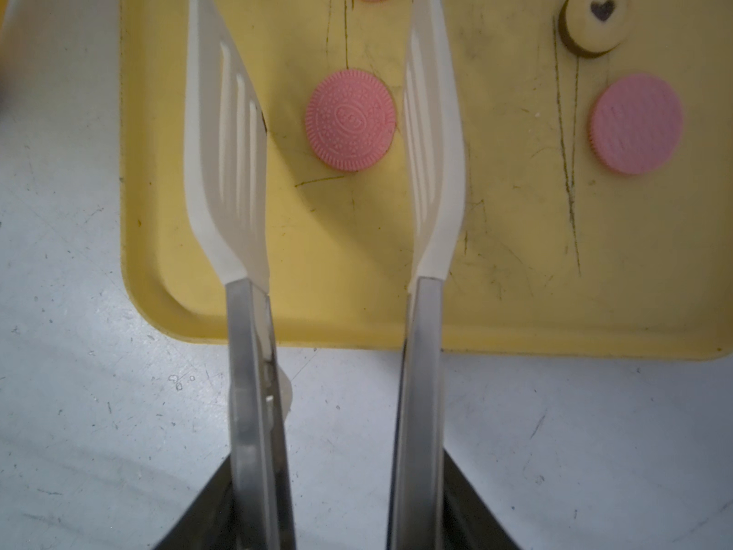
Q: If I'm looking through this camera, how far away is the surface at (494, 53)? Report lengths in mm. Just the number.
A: 156
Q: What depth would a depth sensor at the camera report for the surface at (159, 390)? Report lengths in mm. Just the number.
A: 147
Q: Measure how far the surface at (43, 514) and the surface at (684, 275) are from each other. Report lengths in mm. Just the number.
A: 352
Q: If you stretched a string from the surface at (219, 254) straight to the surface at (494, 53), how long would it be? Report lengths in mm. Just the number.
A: 159
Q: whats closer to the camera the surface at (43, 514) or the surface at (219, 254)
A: surface at (219, 254)
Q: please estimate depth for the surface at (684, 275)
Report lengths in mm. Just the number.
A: 175
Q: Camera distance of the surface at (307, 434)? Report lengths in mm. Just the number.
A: 157
